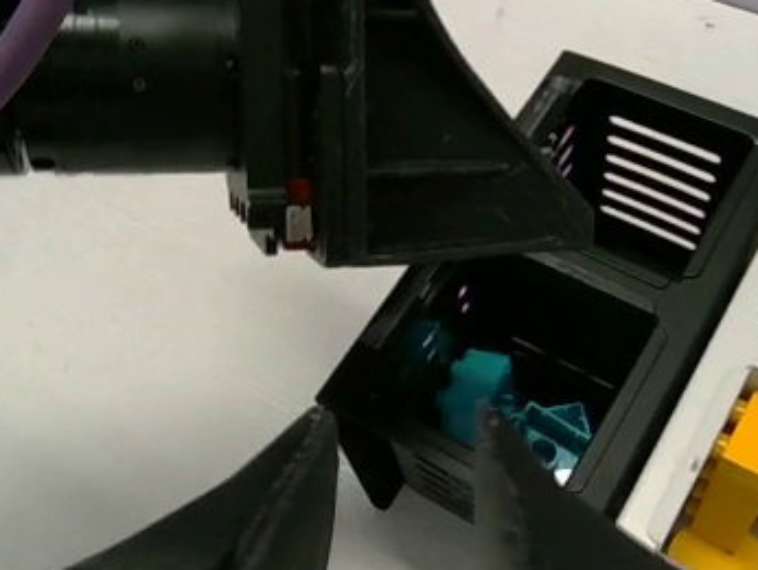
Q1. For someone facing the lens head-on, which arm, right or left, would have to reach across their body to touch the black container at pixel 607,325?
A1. right

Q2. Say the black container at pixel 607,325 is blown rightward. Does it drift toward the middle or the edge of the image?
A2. the edge

